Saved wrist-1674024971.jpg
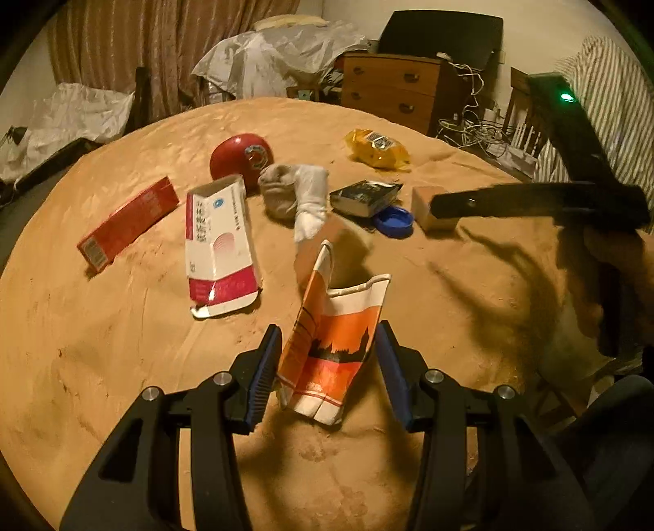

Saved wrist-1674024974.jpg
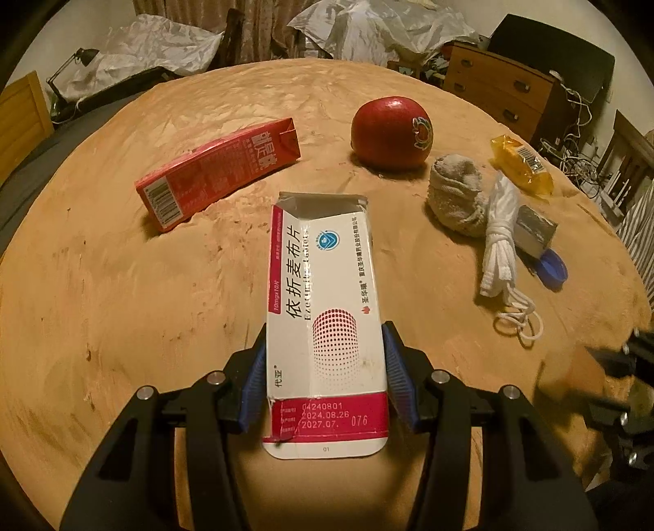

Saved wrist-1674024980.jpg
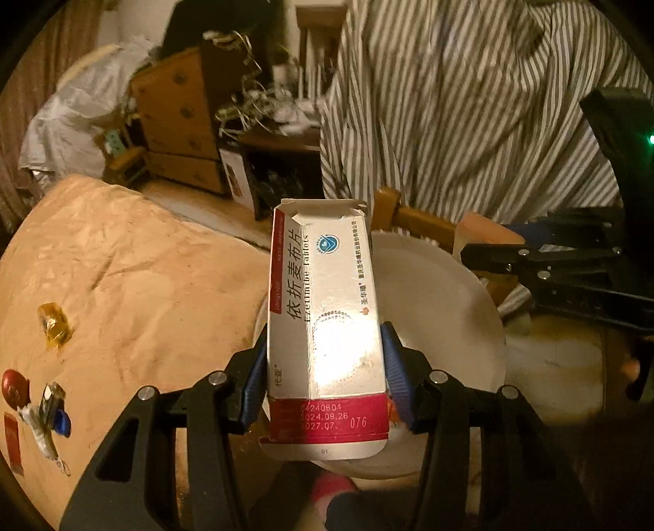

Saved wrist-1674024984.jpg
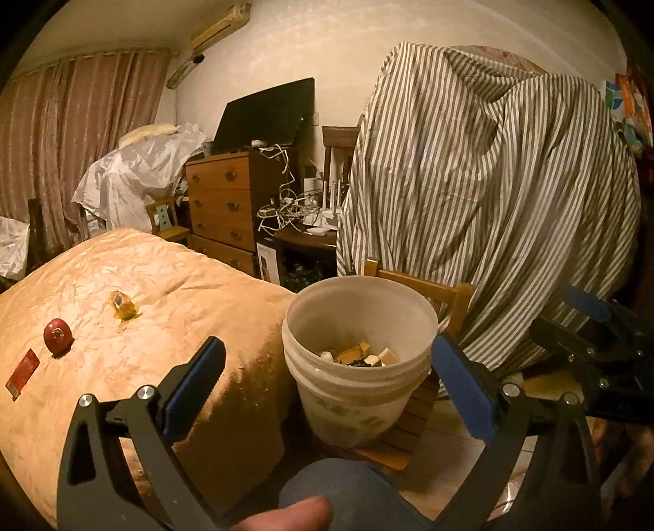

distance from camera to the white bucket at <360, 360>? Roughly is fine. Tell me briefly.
About 51 cm from the camera.
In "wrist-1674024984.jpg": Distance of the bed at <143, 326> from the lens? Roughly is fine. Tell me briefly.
I'd estimate 37 cm.
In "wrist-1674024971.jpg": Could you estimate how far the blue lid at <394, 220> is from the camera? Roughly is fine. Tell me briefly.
It's 24 cm away.
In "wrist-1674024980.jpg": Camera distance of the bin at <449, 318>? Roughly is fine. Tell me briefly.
It's roughly 28 cm from the lens.
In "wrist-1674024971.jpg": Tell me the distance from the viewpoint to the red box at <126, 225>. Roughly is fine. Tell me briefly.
Close to 20 cm.
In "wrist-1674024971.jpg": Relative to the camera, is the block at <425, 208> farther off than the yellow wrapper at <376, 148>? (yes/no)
No.
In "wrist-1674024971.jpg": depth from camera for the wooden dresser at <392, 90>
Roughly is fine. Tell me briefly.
Around 112 cm.
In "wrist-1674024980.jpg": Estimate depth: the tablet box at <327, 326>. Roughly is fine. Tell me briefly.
Approximately 11 cm.
